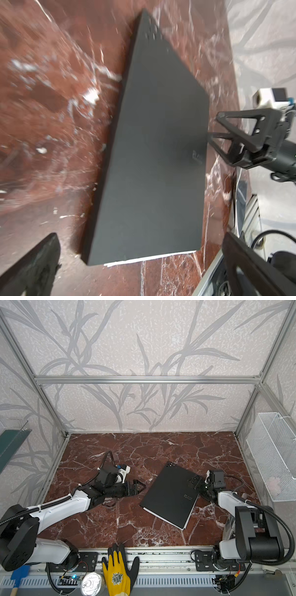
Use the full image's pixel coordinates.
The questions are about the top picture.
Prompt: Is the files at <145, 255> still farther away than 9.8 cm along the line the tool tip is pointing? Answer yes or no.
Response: no

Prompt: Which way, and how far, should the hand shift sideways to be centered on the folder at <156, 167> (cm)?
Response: right by 2.5 cm

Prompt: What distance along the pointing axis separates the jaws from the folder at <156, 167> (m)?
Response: approximately 0.140 m

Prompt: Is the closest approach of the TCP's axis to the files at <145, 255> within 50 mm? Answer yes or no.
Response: no

